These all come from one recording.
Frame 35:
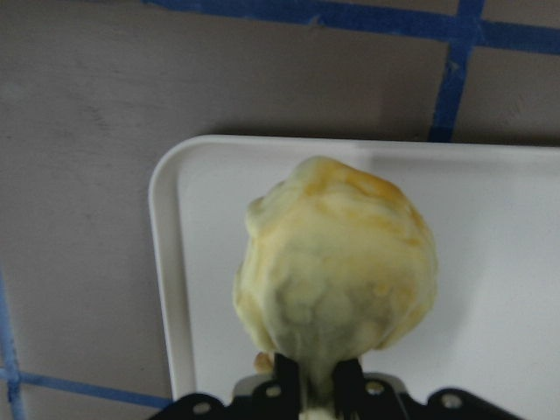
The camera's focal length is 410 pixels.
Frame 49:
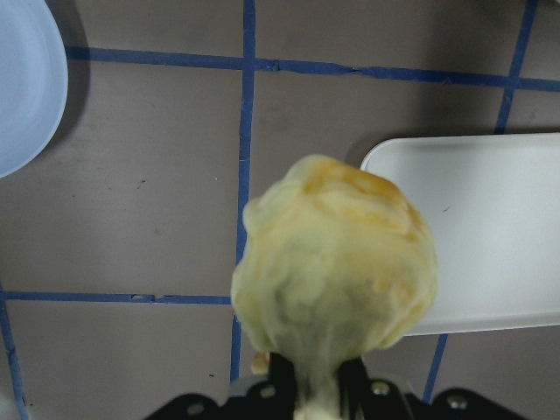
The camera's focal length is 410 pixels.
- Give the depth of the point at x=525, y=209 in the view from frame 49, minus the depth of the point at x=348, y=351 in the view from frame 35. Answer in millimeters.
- 280 millimeters
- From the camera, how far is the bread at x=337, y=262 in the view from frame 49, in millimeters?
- about 138 millimeters
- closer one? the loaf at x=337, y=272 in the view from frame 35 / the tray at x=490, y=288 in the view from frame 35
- the loaf
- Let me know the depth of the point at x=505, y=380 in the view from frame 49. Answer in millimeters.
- about 503 millimeters
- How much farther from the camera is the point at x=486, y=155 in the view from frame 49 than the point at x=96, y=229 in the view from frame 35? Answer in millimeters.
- 163 millimeters
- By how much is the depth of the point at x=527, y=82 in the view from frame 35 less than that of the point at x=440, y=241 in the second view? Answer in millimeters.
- 247 millimeters
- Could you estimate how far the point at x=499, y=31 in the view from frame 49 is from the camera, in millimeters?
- about 349 millimeters
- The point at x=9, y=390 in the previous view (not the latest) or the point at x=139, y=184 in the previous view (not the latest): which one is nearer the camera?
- the point at x=139, y=184 in the previous view (not the latest)
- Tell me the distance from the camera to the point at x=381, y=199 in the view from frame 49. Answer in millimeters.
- about 147 millimeters
